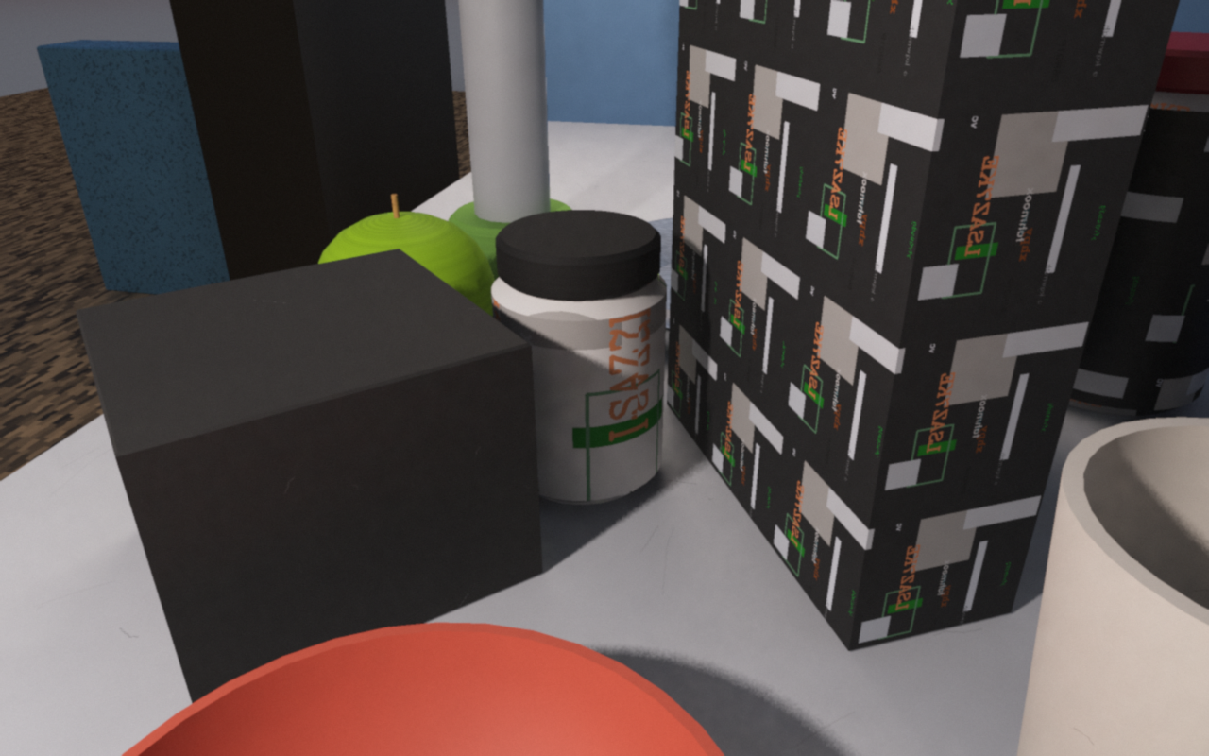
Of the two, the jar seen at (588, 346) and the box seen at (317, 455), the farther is the jar.
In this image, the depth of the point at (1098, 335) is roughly 36.0 centimeters.
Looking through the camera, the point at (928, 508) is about 23.5 centimeters away.
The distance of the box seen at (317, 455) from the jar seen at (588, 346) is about 9.6 centimeters.
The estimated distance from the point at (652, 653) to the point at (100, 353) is 17.8 centimeters.
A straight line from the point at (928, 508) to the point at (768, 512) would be 6.8 centimeters long.
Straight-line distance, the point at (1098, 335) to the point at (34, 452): 165.2 centimeters.
